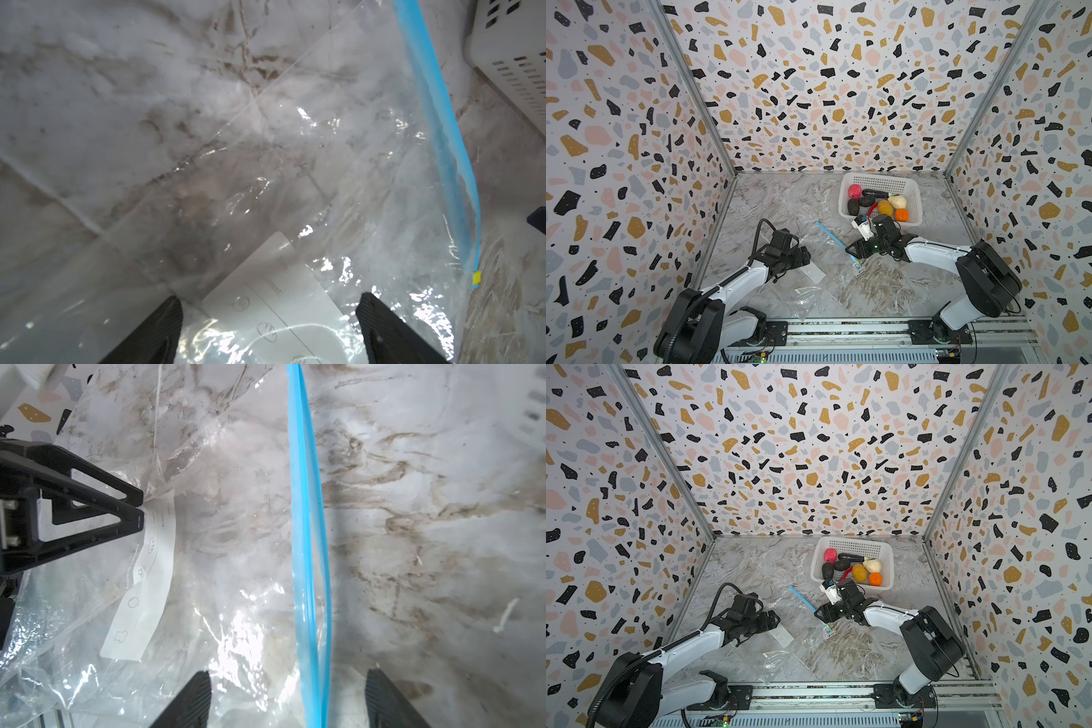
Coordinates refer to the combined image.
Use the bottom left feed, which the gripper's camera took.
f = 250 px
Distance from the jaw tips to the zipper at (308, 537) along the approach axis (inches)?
3.2

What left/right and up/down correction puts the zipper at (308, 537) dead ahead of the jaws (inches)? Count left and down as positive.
-0.6, -0.7

